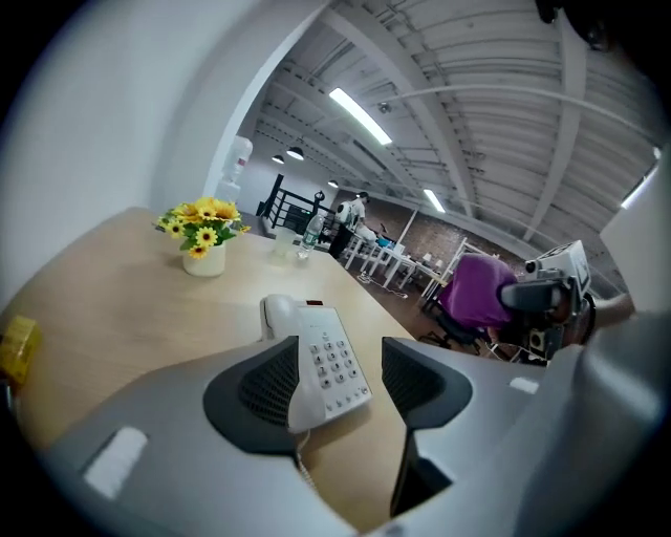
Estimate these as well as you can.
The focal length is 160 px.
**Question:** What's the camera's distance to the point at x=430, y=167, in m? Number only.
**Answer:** 3.02

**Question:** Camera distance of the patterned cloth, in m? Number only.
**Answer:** not in frame

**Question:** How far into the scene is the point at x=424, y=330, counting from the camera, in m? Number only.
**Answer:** 2.46

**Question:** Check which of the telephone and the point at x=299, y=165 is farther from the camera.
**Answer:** point at x=299, y=165

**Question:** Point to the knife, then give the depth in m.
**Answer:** no knife in this image

